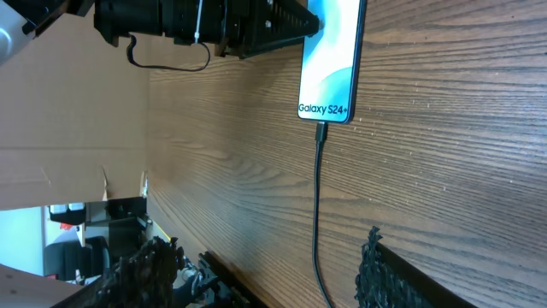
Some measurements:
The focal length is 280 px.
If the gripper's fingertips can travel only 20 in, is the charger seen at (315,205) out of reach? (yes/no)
no

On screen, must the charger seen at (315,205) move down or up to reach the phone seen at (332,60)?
up

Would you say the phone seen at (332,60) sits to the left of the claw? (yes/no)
no

